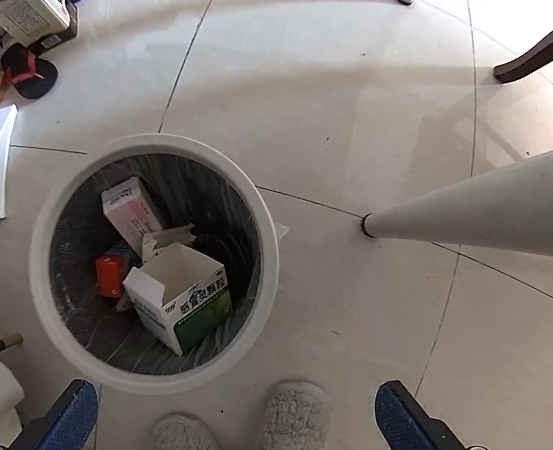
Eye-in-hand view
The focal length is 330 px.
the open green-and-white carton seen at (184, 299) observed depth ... 0.319 metres.
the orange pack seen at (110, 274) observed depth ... 0.370 metres.
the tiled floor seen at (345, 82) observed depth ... 0.598 metres.
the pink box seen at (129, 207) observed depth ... 0.336 metres.
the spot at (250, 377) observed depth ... 0.541 metres.
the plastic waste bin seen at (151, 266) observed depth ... 0.362 metres.
